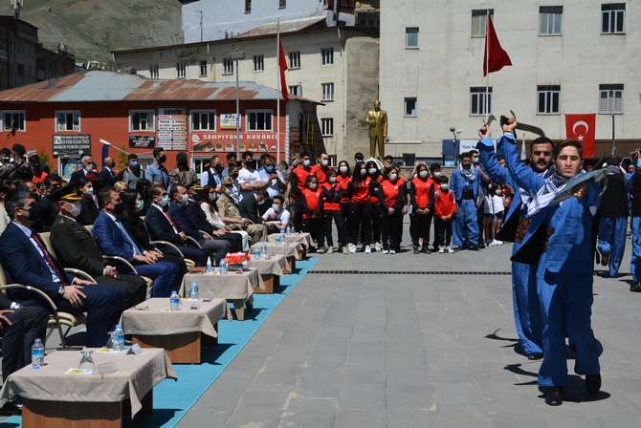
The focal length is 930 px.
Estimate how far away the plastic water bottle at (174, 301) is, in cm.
883.6
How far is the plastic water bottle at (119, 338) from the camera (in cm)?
681.2
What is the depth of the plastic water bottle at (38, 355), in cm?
628.1
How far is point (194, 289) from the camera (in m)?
9.961
